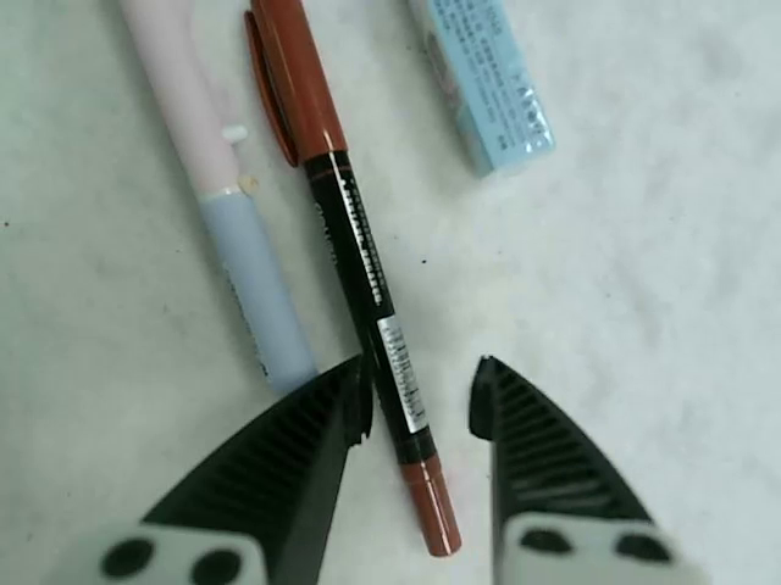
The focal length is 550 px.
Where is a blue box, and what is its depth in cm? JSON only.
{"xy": [482, 79], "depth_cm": 13.6}
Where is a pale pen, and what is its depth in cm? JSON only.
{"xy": [233, 244], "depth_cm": 13.7}
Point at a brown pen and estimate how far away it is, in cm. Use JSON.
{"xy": [367, 294], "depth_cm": 14.0}
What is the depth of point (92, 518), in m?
0.148
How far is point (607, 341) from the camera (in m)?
0.157
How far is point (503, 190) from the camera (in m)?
0.152
